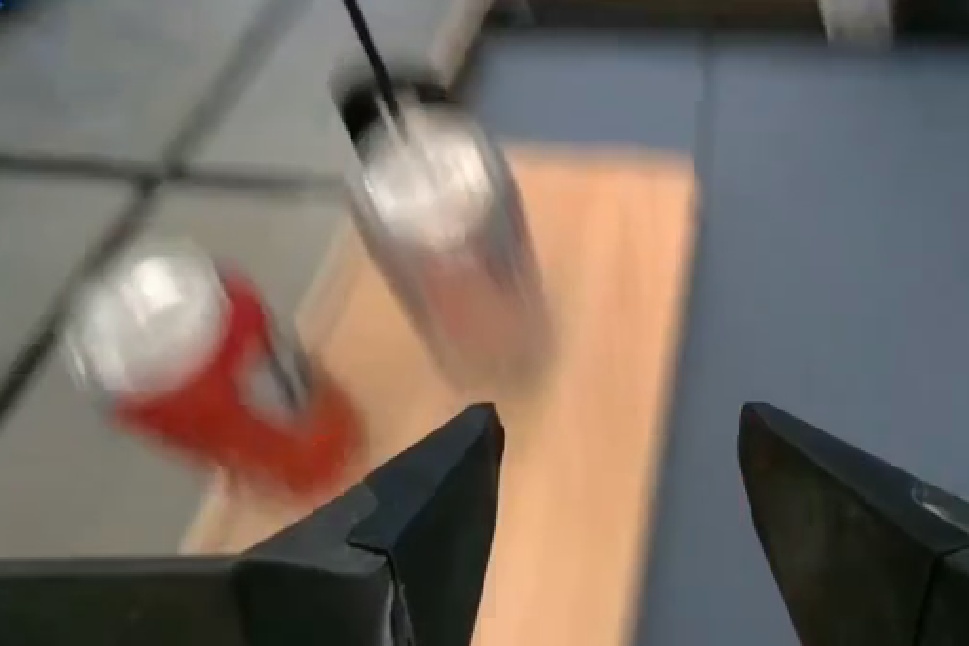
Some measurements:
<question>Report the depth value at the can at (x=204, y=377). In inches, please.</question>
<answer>Roughly 7.5 in.</answer>
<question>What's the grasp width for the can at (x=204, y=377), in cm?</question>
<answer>Roughly 6.2 cm.</answer>
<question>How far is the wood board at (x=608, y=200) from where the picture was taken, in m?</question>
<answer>Roughly 0.372 m.</answer>
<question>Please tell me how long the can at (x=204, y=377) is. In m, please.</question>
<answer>Roughly 0.116 m.</answer>
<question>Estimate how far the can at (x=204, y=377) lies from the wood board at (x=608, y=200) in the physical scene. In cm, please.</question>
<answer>Roughly 24.6 cm.</answer>
